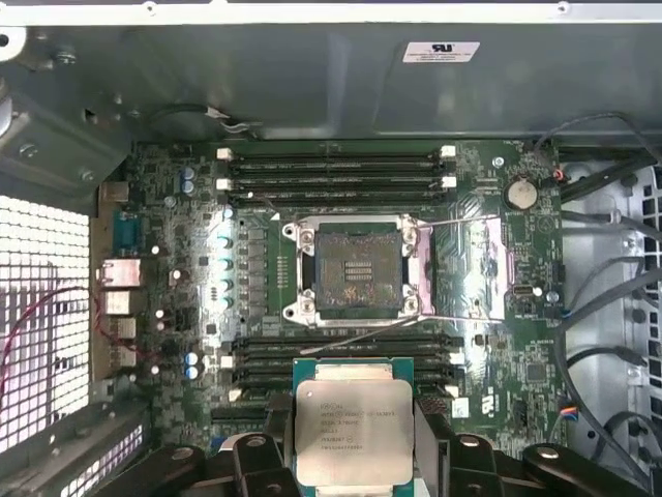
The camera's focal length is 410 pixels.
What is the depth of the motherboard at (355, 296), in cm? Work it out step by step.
Real size ≈ 28.9 cm
Edges: (134, 293), (562, 299)
Size in the image = sqrt((562 - 134)^2 + (299 - 293)^2) = 428 px
Depth = focal length * real size / size in the image = 410 * 28.9 / 428 = 27.7 cm
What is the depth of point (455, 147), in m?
0.289
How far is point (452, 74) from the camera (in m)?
0.198
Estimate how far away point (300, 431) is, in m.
0.144
